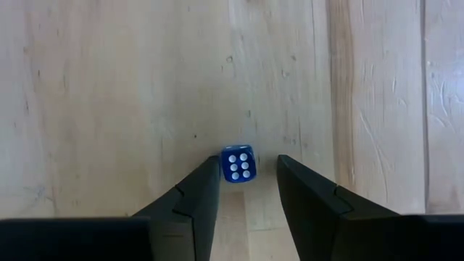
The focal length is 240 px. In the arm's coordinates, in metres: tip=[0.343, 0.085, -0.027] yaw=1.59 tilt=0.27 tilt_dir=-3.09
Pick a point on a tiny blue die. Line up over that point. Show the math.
Tiny blue die: at (238, 163)
Spot straight below the gripper: (253, 169)
Gap right in the picture ≈ -0.007 m
Gap up in the picture ≈ 0.007 m
Picture right, in the arm's axes = (cos(yaw), sin(yaw)) = (cos(1.59), sin(1.59)) = (-0.019, 1.000)
Picture up, in the arm's axes = (-sin(yaw), cos(yaw)) = (-1.000, -0.019)
Move = gap right * picture right + gap up * picture up = -0.007 * (-0.019, 1.000) + 0.007 * (-1.000, -0.019) = (-0.007, -0.007) m
Target = tip + move = (0.343, 0.085) + (-0.007, -0.007) = (0.336, 0.078) m
Distance to move = sqrt((-0.007)^2 + (-0.007)^2) = 0.010 m
Lined up to begin with (within 0.02 m)? 0.010 < 0.02, so yes
